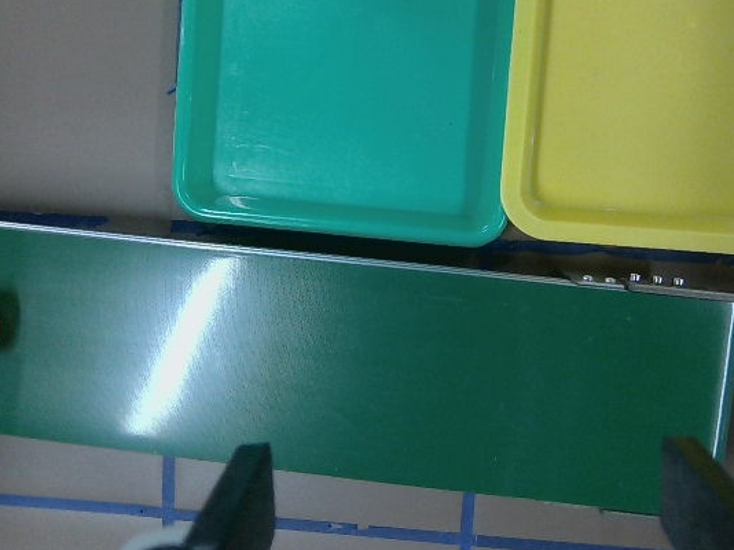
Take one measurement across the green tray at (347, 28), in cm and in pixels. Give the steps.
Actual span ≈ 24.1 cm
Opposite edges: (180, 54), (507, 70)
Apparent span = sqrt((507 - 180)^2 + (70 - 54)^2) = 327 px
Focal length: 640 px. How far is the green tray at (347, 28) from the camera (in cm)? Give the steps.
Distance = focal length * actual span / apparent span = 640 * 24.1 / 327 = 47.2 cm
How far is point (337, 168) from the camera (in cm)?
49.2
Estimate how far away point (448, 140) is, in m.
0.486
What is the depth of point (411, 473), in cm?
43.5
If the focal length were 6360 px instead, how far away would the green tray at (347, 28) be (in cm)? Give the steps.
Distance = focal length * actual span / apparent span = 6360 * 24.1 / 327 = 468.7 cm
